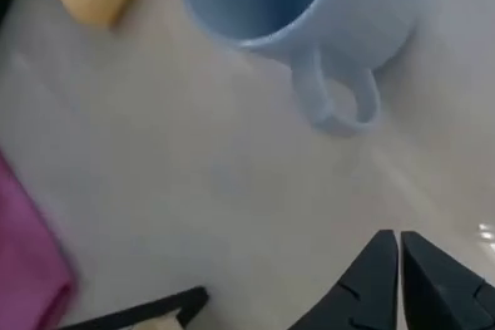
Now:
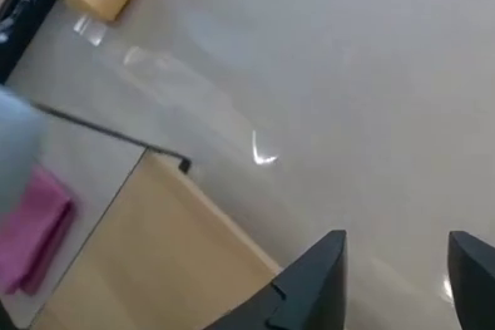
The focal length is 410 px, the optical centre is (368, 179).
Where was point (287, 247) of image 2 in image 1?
out of view
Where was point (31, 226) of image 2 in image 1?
[29, 292]
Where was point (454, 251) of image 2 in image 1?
on the gripper
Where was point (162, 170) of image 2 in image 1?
out of view
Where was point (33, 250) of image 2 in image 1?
[32, 324]
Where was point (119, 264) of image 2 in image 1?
out of view
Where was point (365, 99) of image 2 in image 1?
out of view
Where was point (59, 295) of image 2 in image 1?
out of view
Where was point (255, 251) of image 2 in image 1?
out of view
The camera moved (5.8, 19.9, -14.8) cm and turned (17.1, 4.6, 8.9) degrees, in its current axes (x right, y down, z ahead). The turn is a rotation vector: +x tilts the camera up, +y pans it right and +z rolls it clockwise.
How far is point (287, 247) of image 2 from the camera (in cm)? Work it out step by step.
Same point in image 1: out of view, so can't triangulate
Depth ≈ 33.3 cm
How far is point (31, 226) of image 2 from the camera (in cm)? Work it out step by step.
Same point in image 1: (29, 292)
Lens distortion: too large to triangulate
Depth ≈ 43.8 cm
